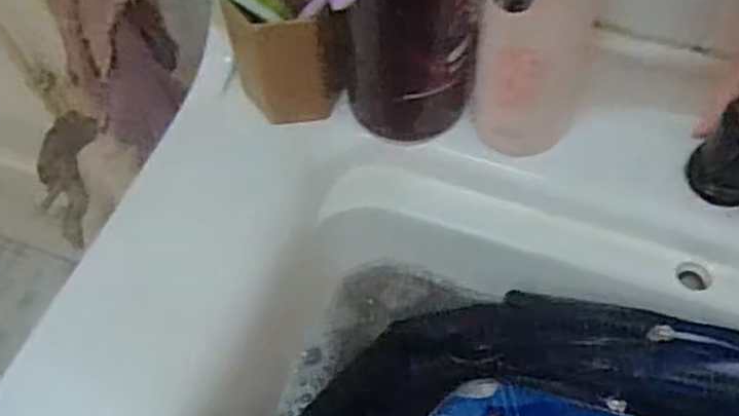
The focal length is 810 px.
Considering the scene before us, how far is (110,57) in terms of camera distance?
2.194 feet

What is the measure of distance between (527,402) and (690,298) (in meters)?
0.14

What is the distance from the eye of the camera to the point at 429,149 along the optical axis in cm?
62.2

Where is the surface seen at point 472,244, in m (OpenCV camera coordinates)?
(0.081, 0.031, 0.630)

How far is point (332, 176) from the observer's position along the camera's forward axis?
2.024 ft

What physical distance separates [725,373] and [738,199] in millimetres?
128

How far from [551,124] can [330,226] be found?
0.18 meters

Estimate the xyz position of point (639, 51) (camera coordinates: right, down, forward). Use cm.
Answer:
(19.4, -10.9, 58.8)

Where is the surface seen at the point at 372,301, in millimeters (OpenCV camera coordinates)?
(4, 75, 631)

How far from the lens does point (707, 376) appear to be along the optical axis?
53.9 cm

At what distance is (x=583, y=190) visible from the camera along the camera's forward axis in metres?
0.61

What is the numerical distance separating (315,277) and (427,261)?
89 mm

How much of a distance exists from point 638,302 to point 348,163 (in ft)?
0.79

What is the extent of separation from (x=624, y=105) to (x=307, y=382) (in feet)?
1.02

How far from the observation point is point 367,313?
0.63 meters

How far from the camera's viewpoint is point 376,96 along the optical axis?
595 mm

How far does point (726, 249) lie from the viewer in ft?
1.91

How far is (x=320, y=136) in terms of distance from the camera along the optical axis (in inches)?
24.53
